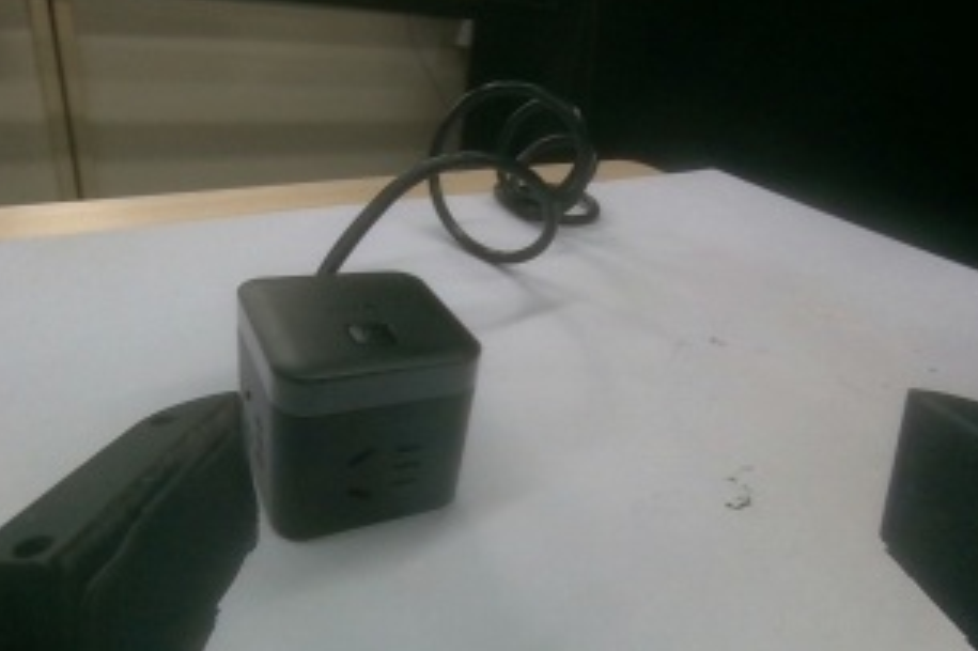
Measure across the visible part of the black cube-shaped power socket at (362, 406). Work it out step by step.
Actual span ~ 7.8 cm
Edge pixels: (356, 273), (368, 523)
Apparent span = sqrt((368 - 356)**2 + (523 - 273)**2) = 250 px
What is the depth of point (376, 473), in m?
0.199
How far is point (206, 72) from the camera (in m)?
1.348
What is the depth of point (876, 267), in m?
0.511
